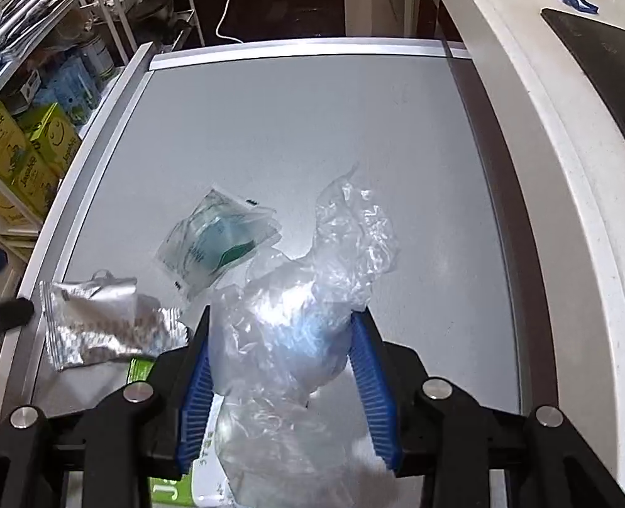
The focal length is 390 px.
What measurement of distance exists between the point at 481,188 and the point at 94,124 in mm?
371

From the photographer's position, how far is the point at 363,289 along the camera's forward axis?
0.108m

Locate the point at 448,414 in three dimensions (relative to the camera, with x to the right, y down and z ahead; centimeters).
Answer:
(2.8, 3.3, 7.1)

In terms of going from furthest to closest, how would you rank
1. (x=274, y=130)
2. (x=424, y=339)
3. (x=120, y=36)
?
1. (x=120, y=36)
2. (x=274, y=130)
3. (x=424, y=339)

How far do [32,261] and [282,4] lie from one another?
1.264m

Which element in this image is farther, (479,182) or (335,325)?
(479,182)

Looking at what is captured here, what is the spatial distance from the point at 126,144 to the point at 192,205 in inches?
4.66

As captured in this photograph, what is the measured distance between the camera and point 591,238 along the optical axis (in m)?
0.126

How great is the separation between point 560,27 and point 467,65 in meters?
0.166

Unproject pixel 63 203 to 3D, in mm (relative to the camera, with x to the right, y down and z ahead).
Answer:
(-218, -42, 289)

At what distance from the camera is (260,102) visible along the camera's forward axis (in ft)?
1.158

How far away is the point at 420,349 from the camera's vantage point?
0.232m

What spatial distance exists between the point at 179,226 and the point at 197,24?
1.175 m

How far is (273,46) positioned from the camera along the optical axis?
0.395 meters

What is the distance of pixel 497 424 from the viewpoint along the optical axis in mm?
71

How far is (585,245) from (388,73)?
0.297 meters

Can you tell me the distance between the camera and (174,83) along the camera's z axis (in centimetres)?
38.4

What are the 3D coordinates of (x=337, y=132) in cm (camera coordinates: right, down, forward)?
(2.3, -10.4, 32.5)

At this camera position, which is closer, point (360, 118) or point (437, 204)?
point (437, 204)

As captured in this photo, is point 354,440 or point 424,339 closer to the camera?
point 354,440

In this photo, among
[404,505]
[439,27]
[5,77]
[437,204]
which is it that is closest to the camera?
[404,505]

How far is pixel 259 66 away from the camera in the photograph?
1.258ft

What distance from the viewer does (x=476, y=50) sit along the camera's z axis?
0.779 feet
